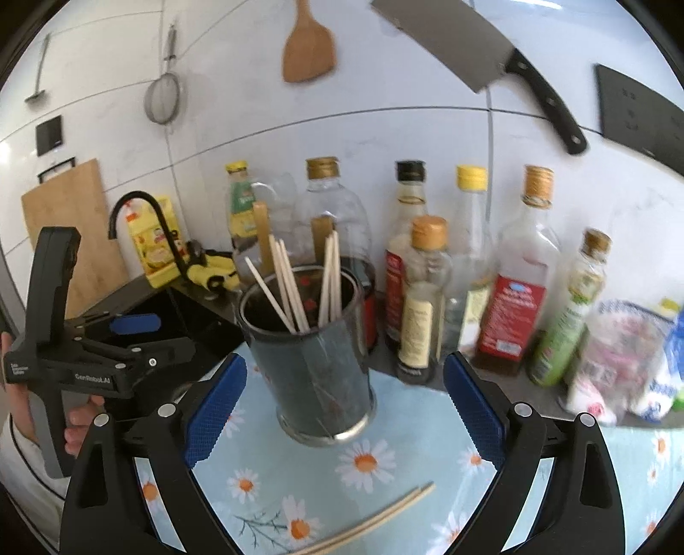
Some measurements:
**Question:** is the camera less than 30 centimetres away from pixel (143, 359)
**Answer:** Yes.

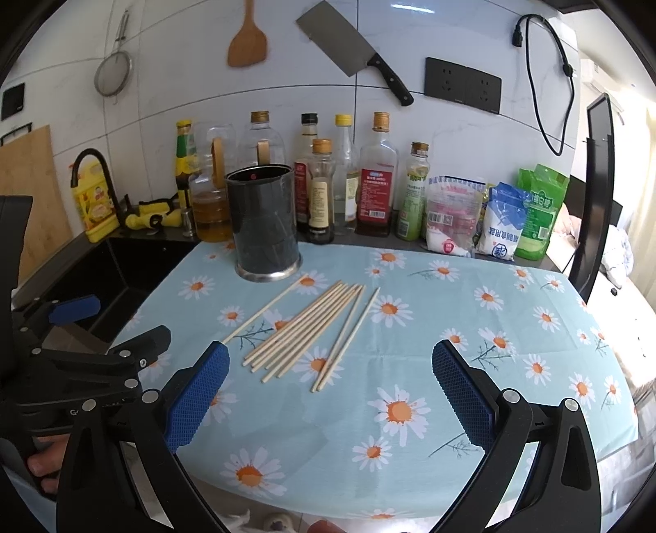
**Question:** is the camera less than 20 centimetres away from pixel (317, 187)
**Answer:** No.

